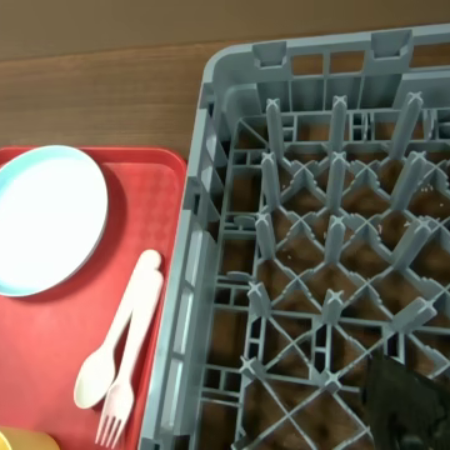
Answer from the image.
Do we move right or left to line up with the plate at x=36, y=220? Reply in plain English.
Measured against the claw, the plate at x=36, y=220 lies left.
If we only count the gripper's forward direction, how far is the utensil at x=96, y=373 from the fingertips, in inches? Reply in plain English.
The remaining forward travel before the fingers are even with the utensil at x=96, y=373 is 8.1 inches.
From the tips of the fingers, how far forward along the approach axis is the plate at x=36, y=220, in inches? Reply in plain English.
The forward distance from the fingertips along the gripper's axis to the plate at x=36, y=220 is 14.0 inches.
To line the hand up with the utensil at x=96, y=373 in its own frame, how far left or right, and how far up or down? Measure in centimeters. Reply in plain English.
Aligning the claw with the utensil at x=96, y=373 in the gripper's frame takes 6.7 centimeters left and 20.4 centimeters down.
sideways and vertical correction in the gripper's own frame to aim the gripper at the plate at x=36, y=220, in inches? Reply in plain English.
The sideways and vertical offset from the gripper's axis to the plate at x=36, y=220 is 6.1 inches left and 4.7 inches down.
